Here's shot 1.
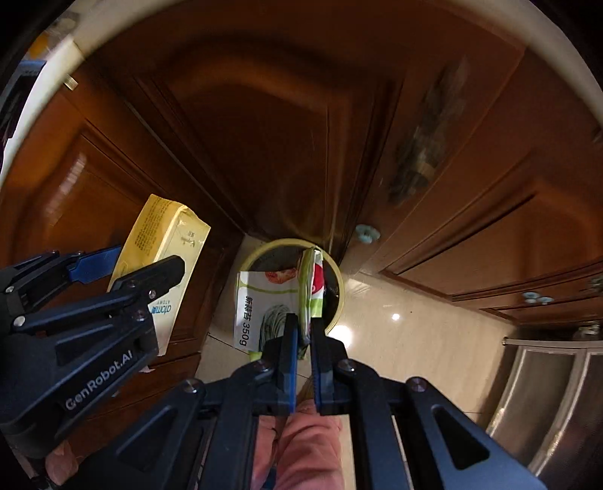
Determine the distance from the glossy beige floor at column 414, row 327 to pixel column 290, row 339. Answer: 25.1 in
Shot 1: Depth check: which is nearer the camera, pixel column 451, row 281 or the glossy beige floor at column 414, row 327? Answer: pixel column 451, row 281
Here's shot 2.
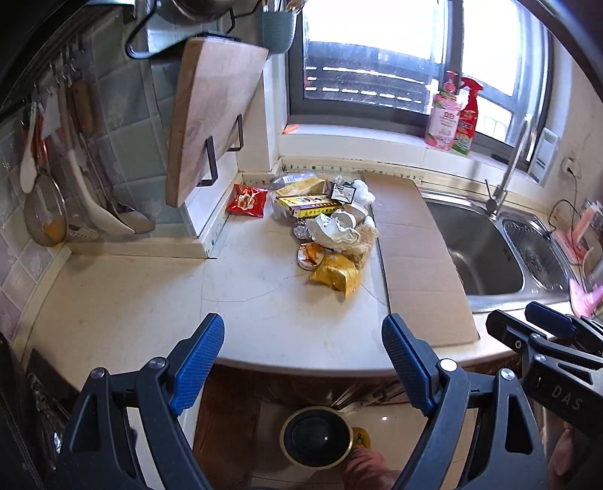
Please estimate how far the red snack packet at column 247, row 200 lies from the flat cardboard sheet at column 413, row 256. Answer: 14.8 in
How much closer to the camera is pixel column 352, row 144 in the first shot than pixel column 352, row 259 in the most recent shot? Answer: 9.1 in
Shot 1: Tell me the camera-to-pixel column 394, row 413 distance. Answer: 2.5 in
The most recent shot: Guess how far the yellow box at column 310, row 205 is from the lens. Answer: 18.1 in
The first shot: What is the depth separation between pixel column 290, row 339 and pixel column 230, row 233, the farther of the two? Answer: 19.3 in
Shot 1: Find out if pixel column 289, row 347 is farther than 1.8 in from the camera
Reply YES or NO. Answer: YES
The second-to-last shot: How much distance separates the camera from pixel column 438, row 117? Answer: 3.9 in
